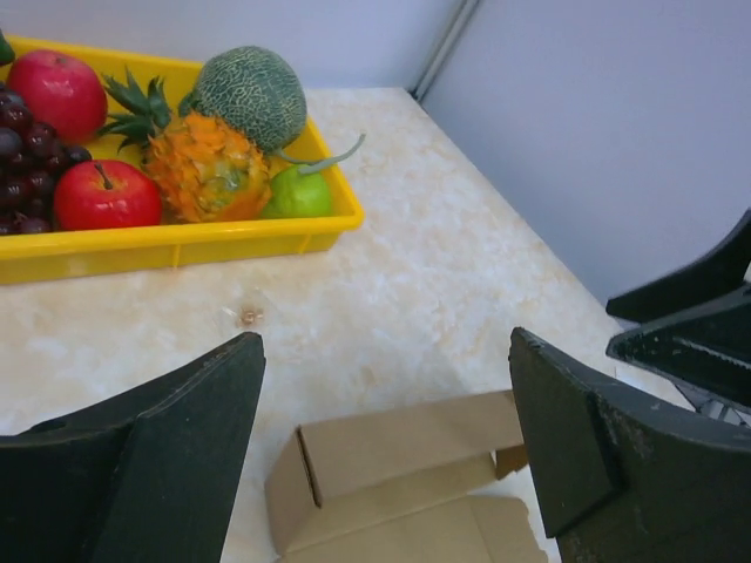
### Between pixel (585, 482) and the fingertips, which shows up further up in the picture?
the fingertips

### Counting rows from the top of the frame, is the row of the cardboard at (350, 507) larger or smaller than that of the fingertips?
larger

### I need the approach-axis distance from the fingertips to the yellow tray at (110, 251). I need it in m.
0.16

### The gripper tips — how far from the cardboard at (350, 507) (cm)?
26

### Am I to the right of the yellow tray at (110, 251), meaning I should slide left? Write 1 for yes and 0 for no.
1

